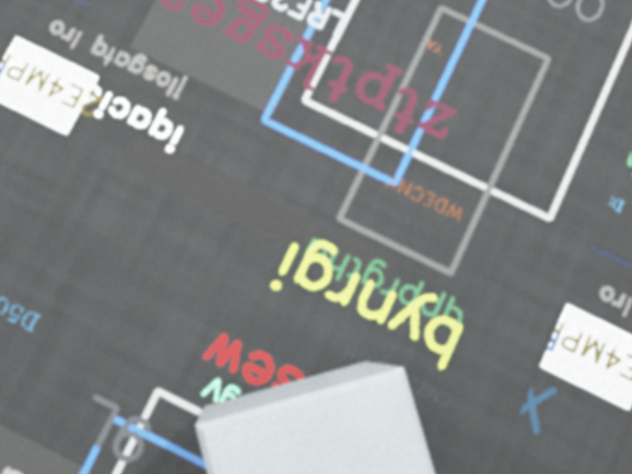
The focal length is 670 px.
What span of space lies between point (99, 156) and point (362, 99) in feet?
0.23

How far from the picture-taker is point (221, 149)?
17.5 centimetres

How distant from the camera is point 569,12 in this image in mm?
192

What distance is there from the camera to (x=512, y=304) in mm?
177

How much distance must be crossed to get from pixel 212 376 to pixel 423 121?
87mm

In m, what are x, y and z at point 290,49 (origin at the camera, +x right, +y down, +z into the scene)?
(-0.007, -0.051, 0.182)

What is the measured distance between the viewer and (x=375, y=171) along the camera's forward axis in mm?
179

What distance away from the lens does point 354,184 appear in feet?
0.58

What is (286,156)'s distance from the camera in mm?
177

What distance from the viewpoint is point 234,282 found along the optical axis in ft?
0.56

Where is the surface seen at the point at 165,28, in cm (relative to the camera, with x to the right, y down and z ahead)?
(-4.1, -5.6, 17.9)

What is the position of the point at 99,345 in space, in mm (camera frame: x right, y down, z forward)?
(-55, 27, 163)

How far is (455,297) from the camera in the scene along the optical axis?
6.93 inches

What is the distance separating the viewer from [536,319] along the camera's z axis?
6.99 inches
